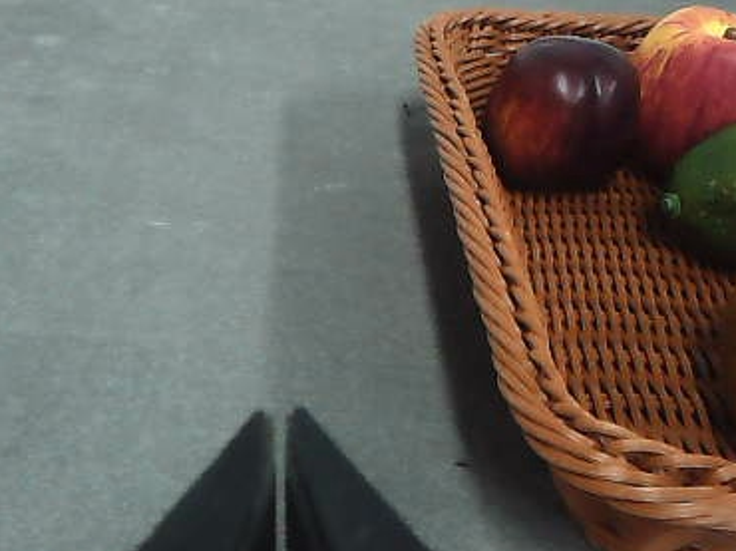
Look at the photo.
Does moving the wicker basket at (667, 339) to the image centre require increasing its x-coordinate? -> No.
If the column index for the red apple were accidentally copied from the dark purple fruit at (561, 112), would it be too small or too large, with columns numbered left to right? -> Too small.
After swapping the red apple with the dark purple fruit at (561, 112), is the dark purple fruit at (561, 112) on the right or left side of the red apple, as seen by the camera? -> Right.
